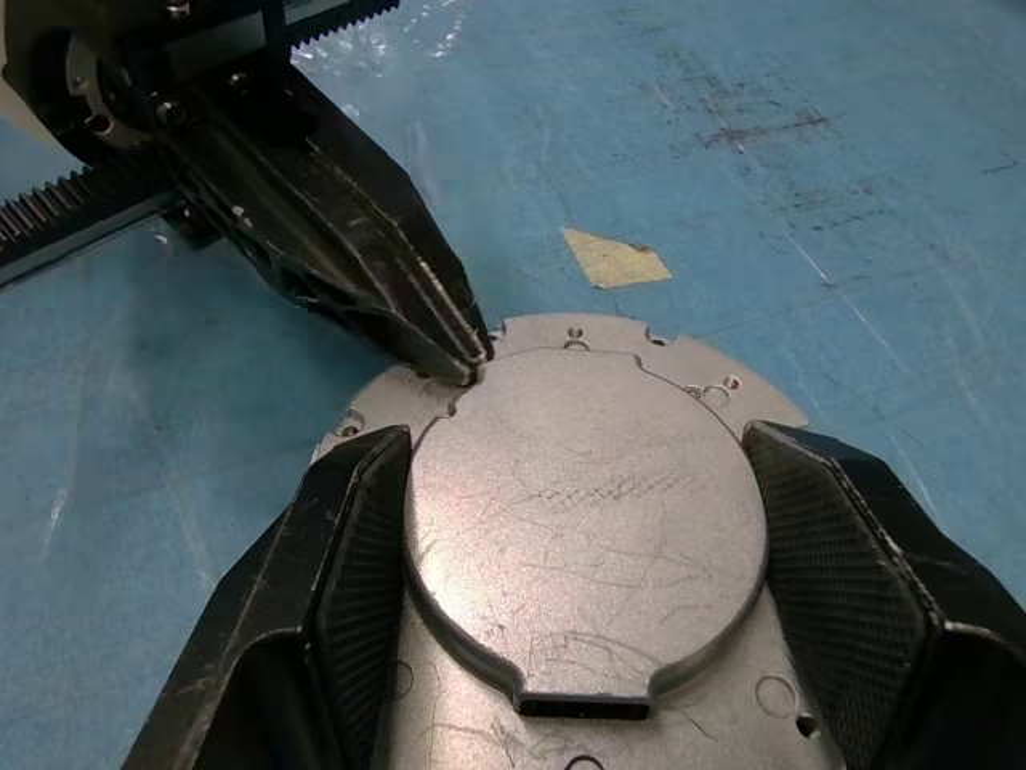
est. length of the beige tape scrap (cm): 3.0
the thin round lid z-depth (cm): 9.2
